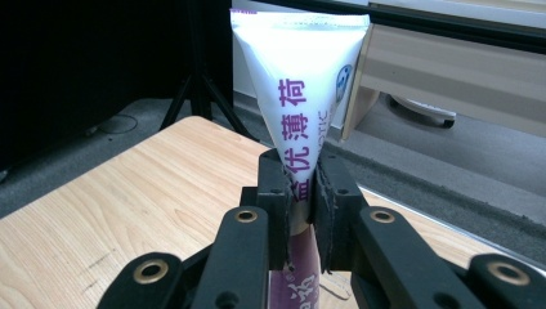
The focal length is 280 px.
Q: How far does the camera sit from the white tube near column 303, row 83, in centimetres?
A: 8.1 centimetres
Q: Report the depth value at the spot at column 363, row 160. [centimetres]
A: 138.9 centimetres
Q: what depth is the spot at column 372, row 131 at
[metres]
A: 1.577 metres
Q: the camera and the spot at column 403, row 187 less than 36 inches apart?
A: no
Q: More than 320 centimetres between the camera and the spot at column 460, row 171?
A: no
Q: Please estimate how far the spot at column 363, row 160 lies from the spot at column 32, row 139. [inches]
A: 60.0 inches
